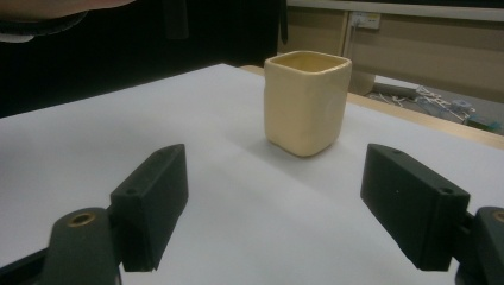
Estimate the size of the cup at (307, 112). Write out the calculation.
Physical size ≈ 14.3 cm
Edge pixels: (307, 51), (307, 156)
Size in pixels = 156 − 51 = 105 px
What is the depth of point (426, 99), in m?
2.070
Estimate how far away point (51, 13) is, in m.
0.240
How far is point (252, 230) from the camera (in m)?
0.241
